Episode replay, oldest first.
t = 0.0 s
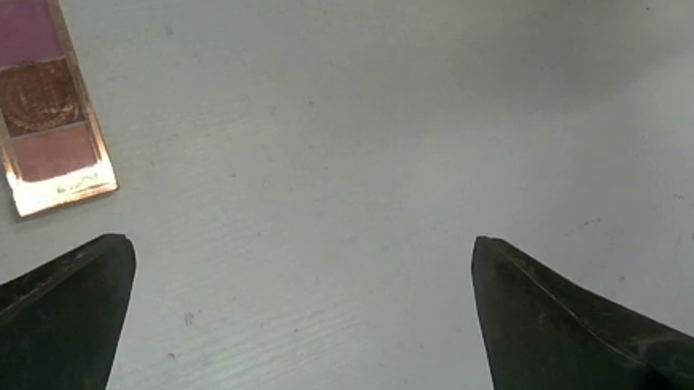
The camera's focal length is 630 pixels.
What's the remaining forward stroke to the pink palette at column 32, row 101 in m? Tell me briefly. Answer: Around 0.131 meters forward.
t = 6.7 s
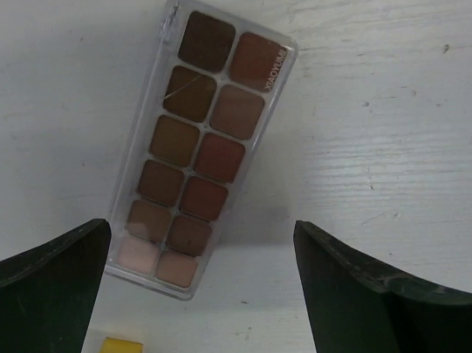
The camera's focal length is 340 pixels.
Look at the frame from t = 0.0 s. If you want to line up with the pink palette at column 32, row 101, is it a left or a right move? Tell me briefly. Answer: My answer: left.
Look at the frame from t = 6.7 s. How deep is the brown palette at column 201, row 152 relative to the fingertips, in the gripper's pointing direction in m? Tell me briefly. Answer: Close to 0.028 meters.
